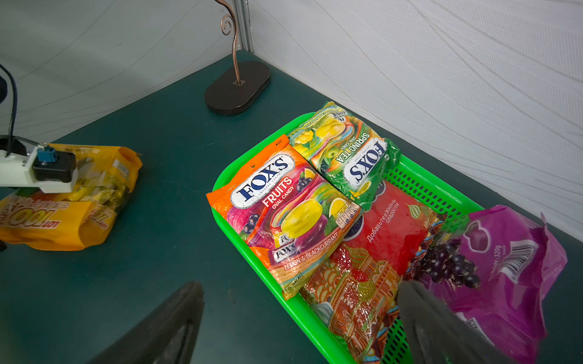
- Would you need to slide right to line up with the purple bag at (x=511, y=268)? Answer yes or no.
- Yes
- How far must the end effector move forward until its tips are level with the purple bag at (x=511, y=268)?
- 2.9 inches forward.
